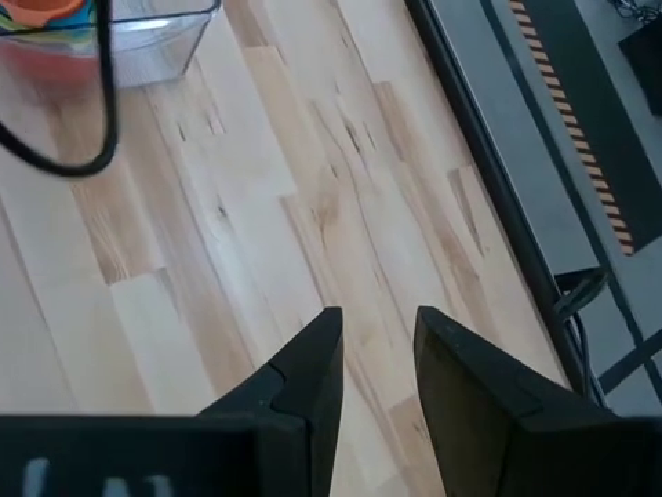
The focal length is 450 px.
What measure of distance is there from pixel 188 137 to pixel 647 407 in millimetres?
2084

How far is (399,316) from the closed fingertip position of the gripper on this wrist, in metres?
0.335

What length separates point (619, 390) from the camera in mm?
1719

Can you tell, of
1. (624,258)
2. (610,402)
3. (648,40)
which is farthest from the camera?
(648,40)

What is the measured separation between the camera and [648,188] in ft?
6.978

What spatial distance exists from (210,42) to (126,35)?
0.119m

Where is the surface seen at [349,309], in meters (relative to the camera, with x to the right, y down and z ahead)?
(0.017, 0.057, 0.416)

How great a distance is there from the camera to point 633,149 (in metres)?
2.151

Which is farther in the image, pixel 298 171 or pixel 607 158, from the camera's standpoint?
pixel 607 158

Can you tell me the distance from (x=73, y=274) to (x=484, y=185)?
0.424 metres

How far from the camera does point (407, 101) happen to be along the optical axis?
1.650ft

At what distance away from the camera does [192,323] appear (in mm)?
357

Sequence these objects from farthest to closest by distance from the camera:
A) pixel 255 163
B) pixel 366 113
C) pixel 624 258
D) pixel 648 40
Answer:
pixel 648 40
pixel 624 258
pixel 366 113
pixel 255 163

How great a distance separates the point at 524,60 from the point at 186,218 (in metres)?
2.062

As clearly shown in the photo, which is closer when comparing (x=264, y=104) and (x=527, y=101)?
(x=264, y=104)

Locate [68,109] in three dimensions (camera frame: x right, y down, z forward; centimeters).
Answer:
(-20.7, -10.9, 35.5)

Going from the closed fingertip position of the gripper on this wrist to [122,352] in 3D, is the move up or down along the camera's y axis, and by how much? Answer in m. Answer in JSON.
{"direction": "down", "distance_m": 0.058}

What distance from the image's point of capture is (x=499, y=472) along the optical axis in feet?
0.203

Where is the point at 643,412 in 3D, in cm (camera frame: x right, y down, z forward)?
(124.0, 64.9, 174.2)

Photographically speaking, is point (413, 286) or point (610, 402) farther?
point (610, 402)

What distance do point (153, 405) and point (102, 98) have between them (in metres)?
0.247

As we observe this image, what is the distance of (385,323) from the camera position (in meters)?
0.427

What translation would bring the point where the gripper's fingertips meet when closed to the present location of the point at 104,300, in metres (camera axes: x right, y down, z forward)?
(-0.181, 0.020, 0.227)

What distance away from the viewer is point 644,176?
2137mm

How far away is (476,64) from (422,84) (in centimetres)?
154.1

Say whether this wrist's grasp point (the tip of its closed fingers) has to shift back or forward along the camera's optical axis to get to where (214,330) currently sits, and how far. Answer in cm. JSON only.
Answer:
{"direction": "forward", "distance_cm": 25.4}

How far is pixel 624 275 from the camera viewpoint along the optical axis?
74.70 inches
